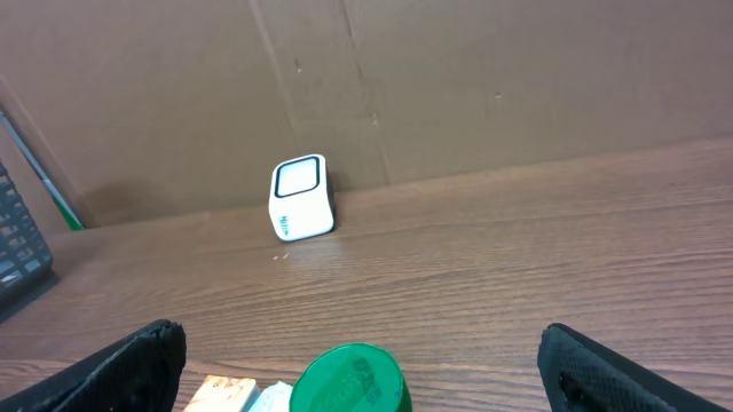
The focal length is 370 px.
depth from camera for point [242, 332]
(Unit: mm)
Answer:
Estimated at 404 millimetres.
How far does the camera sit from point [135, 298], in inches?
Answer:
Maybe 20.9 inches.
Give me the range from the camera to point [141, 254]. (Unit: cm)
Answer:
Maybe 66.9 centimetres.
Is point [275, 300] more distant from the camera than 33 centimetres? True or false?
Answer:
True
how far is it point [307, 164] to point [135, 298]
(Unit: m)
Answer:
Best guess: 0.317 metres.
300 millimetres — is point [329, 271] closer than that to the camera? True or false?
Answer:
False
